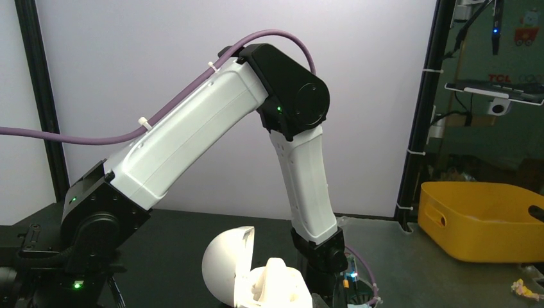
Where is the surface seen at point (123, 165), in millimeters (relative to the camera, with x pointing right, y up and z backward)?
(-140, -8, -258)

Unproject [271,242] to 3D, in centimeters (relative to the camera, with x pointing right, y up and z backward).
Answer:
(-0.6, -20.9, -67.4)

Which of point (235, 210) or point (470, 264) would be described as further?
point (235, 210)

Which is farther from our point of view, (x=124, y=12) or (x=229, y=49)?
(x=124, y=12)

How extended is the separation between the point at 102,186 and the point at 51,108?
727 mm

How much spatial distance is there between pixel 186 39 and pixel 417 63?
580 mm

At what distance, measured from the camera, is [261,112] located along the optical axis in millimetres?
381

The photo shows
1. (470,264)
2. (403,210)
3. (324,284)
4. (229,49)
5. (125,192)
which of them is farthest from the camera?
(403,210)

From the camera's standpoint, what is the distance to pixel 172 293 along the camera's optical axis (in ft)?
1.667

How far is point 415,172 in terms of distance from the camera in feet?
2.443

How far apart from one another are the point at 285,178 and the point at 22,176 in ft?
2.494

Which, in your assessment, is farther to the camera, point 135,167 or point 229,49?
point 229,49

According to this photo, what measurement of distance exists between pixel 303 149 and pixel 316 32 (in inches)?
17.02

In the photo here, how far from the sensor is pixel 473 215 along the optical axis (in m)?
0.793

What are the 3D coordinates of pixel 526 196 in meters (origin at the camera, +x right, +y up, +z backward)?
(0.677, -0.107, -0.742)

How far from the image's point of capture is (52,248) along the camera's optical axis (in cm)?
25.0

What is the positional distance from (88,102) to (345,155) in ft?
2.404

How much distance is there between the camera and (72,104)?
78.0 centimetres

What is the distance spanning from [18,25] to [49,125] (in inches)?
10.08

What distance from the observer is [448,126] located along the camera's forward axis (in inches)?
28.21

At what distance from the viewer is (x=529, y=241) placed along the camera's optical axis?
59.5 centimetres

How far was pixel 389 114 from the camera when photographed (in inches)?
28.52

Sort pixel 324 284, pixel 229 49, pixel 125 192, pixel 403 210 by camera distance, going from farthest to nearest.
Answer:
pixel 403 210, pixel 324 284, pixel 229 49, pixel 125 192
